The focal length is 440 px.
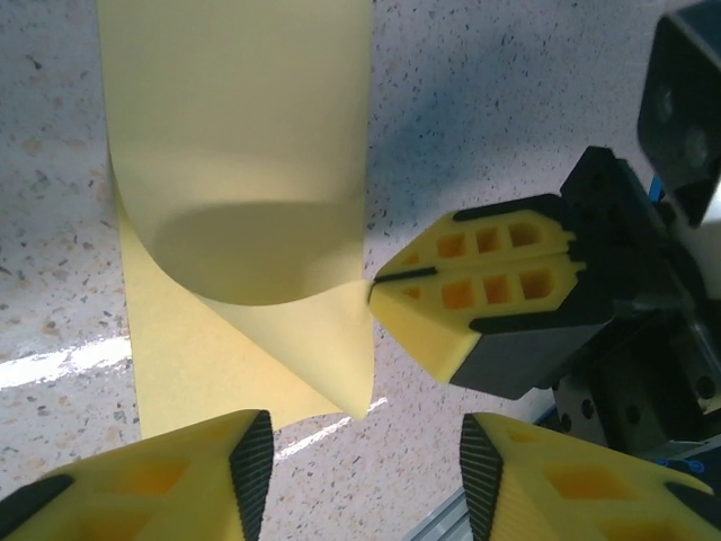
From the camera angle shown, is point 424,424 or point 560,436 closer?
point 560,436

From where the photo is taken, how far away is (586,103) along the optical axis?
1.077 ft

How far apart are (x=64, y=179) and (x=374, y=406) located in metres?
0.180

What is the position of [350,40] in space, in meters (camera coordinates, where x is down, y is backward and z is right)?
(-0.086, -0.163, -0.004)

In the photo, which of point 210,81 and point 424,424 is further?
point 424,424

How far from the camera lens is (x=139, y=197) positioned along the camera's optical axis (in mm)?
126

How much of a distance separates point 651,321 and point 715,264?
0.023 meters

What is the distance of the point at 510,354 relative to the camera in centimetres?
13.3

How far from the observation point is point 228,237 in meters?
0.150

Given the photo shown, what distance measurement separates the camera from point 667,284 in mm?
124

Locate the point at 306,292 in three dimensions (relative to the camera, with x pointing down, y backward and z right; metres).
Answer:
(0.009, -0.182, -0.022)

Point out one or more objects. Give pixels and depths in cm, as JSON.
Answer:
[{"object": "paper", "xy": [237, 147], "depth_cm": 14.3}]

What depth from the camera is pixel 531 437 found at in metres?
0.075

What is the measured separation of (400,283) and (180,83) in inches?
3.51

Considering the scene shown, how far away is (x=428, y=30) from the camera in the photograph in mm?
190

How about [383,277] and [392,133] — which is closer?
[383,277]

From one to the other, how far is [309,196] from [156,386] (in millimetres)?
86

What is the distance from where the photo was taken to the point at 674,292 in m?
0.123
